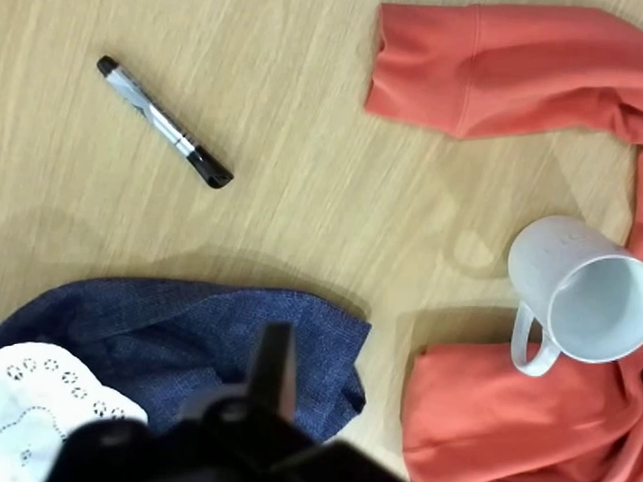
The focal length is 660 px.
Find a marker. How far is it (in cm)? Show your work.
Pixel: (161, 121)
Edges: (100, 59), (225, 185)
Size in the image = sqrt((225 - 100)^2 + (185 - 59)^2) = 177 px
Real size: about 13.9 cm
Distance from the camera = focal length * real size / size in the image = 660 * 13.9 / 177 = 51.8 cm
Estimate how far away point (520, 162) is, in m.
0.596
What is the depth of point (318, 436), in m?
0.659
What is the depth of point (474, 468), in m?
0.639
